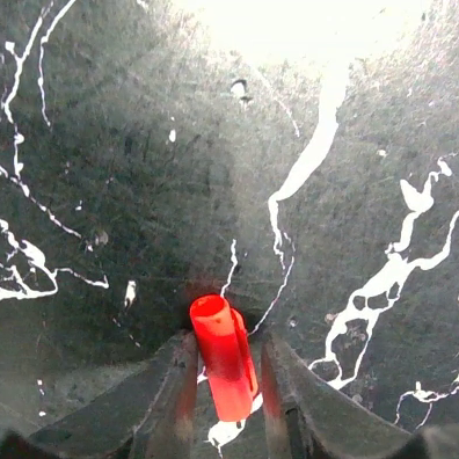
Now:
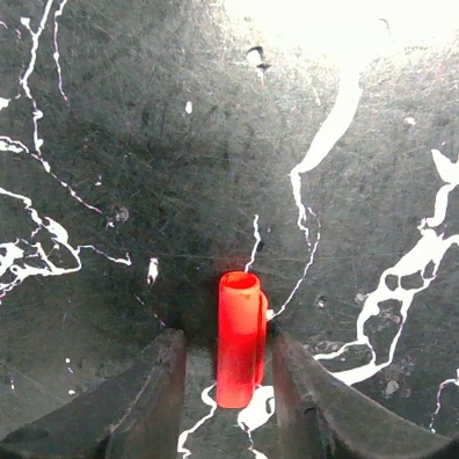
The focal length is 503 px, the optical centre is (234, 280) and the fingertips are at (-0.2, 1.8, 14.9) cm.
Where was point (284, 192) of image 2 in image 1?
[262, 218]
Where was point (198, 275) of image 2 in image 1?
[175, 297]
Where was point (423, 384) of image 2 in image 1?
[385, 396]
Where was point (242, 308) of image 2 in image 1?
[217, 329]
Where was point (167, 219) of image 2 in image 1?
[146, 243]
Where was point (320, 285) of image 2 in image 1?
[292, 306]
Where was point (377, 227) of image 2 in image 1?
[347, 251]
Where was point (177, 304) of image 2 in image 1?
[154, 325]
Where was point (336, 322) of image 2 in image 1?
[306, 341]
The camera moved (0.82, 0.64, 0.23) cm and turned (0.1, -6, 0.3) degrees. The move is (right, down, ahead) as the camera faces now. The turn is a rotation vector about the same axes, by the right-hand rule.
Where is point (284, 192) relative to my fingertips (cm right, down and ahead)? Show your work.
In image 1: (262, 218)
Lens distortion: small
Without the rotation = (262, 218) rotated by (-0.1, 6, -0.3) degrees = (315, 218)
Disparity in x = 315 - 284 = 31 px
Pixels from centre = 315 - 234 = 81 px
Depth = (focal length · move right - pixels from centre · move ahead) / disparity = (503 · 0.82 - 81 · 0.23) / 31 = (412.46 - 18.63) / 31 = 393.83 / 31 = 12.7 cm
Right of the camera = (x - centre x) · depth / focal length = (284 - 234) · 12.7 / 503 = 1.3 cm
Down from the camera = (y - centre y) · depth / focal length = (192 - 280) · 12.7 / 503 = -2.2 cm
From the fingertips = (right, down, depth) - fingertips = (1.3, -2.2, 12.7) - (-0.2, 1.8, 14.9) = (1.5, -4.0, -2.2) cm
Between the fingers? no
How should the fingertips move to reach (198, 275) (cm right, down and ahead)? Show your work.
In image 1: (175, 297)
Lens distortion: small
Without the rotation = (175, 297) rotated by (-0.1, 6, -0.3) degrees = (228, 298)
Disparity in x = 228 - 198 = 30 px
Pixels from centre = 228 - 234 = -6 px
Depth = (focal length · move right - pixels from centre · move ahead) / disparity = (503 · 0.82 - (-6) · 0.23) / 30 = (412.46 - (-1.38)) / 30 = 413.84 / 30 = 13.8 cm
Right of the camera = (x - centre x) · depth / focal length = (198 - 234) · 13.8 / 503 = -1.0 cm
Down from the camera = (y - centre y) · depth / focal length = (275 - 280) · 13.8 / 503 = -0.1 cm
From the fingertips = (right, down, depth) - fingertips = (-1.0, -0.1, 13.8) - (-0.2, 1.8, 14.9) = (-0.8, -1.9, -1.1) cm
Between the fingers? no
